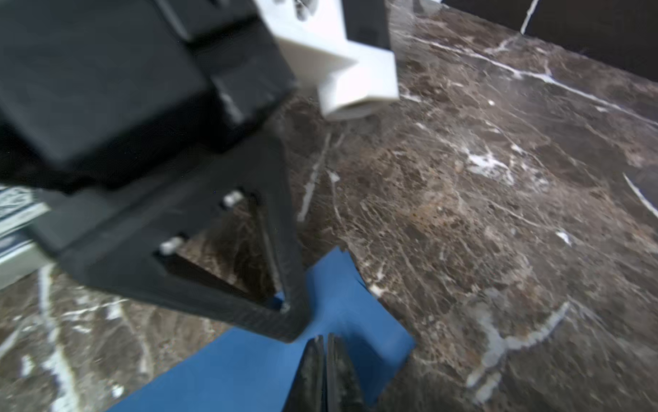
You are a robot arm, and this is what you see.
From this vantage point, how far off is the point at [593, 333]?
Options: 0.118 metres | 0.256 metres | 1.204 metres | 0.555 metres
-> 0.118 metres
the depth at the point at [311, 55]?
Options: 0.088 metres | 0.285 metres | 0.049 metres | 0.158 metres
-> 0.088 metres
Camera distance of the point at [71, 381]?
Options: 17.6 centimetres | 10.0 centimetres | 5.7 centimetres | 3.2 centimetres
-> 10.0 centimetres
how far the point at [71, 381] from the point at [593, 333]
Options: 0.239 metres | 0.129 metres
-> 0.239 metres
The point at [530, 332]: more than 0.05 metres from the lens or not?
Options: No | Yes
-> Yes
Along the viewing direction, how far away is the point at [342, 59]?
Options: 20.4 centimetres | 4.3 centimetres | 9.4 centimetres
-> 9.4 centimetres
